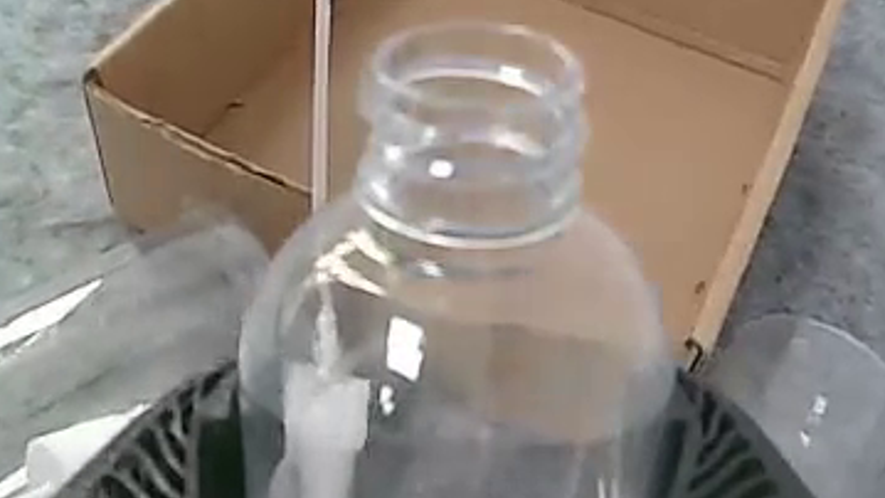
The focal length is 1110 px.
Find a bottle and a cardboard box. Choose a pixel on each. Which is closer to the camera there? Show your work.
Bottle: pixel (454, 358), depth: about 11.2 cm
Cardboard box: pixel (696, 16), depth: about 35.4 cm
Comparison: 11.2 < 35.4
Answer: bottle
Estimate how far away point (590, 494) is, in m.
0.117
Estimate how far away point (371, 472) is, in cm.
11.4
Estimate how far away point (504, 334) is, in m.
0.112
